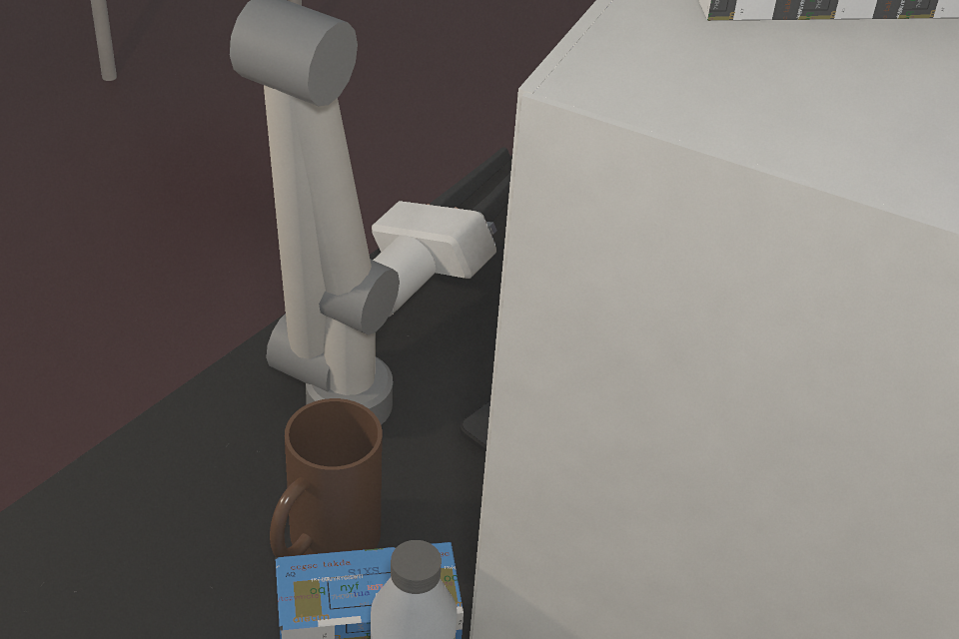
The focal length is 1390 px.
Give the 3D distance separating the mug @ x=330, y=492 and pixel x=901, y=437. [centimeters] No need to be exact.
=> 45 cm
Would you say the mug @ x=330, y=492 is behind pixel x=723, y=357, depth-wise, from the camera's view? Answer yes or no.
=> Yes
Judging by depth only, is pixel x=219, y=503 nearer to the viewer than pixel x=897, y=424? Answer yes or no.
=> No
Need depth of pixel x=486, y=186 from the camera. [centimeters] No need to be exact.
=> 138 cm
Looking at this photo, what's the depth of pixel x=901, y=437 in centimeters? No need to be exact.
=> 63 cm
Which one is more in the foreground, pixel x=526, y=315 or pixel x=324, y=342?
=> Pixel x=526, y=315
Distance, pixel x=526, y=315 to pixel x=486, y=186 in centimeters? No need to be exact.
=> 70 cm
